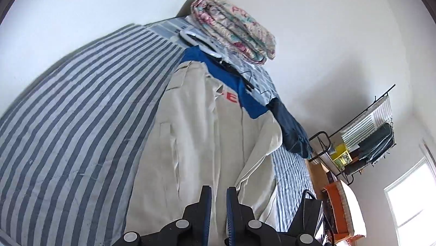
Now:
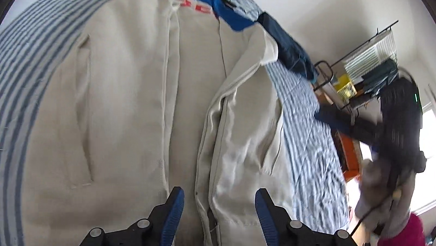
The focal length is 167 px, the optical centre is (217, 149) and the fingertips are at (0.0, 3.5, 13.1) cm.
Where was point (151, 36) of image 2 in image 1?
[204, 131]
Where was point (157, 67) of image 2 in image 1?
[209, 157]
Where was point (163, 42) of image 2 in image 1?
[211, 136]
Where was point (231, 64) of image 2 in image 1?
[248, 153]
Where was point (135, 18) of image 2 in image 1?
[195, 113]
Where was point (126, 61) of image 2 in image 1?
[192, 151]
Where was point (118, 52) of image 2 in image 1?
[188, 142]
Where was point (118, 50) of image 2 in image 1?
[188, 141]
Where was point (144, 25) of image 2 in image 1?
[200, 120]
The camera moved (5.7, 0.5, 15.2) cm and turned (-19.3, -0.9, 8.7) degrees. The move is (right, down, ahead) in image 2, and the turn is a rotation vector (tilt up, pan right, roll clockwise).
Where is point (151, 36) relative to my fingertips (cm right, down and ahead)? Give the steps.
In image 1: (204, 131)
Lens distortion: too large to triangulate
Depth ~ 19.0 cm
Right of the camera ~ -9.7 cm
Down from the camera ~ -16.4 cm
From the fingertips = (right, down, depth) - fingertips = (-9.7, -16.4, 19.0) - (0.0, 3.5, 13.1) = (-9.7, -19.9, 5.9) cm
Between the fingers? no
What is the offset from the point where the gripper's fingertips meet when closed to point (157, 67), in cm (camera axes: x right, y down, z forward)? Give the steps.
In image 1: (209, 157)
Lens distortion: too large to triangulate
Depth ~ 18.3 cm
Right of the camera ~ -7.6 cm
Down from the camera ~ -10.2 cm
From the fingertips = (right, down, depth) - fingertips = (-7.6, -10.2, 18.3) - (0.0, 3.5, 13.1) = (-7.6, -13.7, 5.2) cm
Between the fingers? no
